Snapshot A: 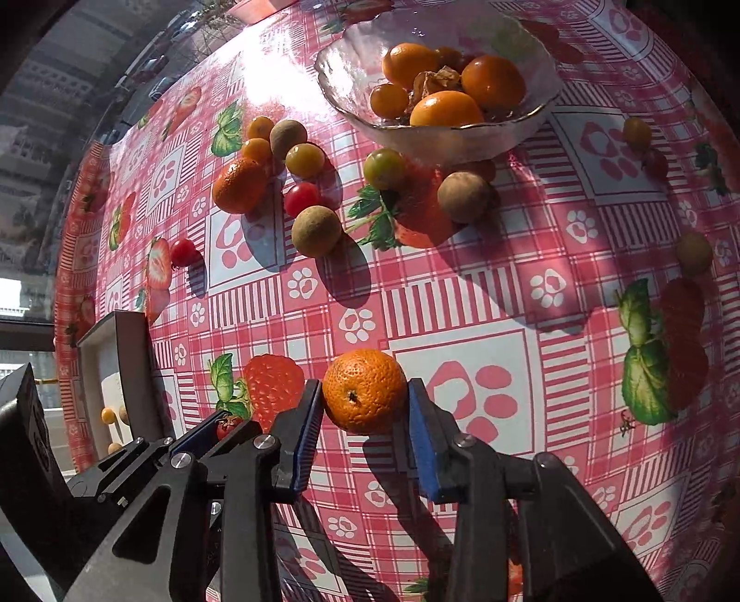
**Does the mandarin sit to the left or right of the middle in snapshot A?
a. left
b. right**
b

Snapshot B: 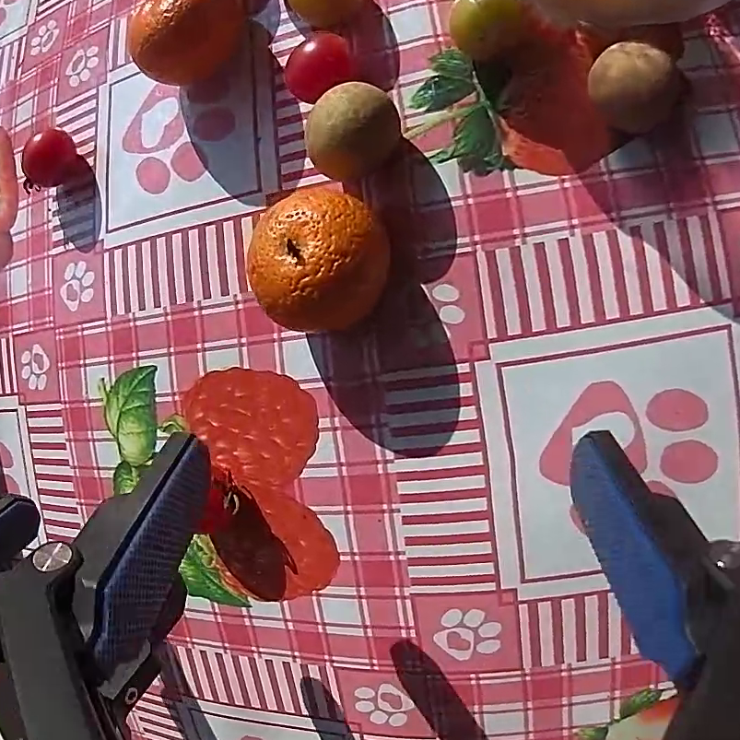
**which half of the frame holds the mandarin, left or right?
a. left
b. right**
a

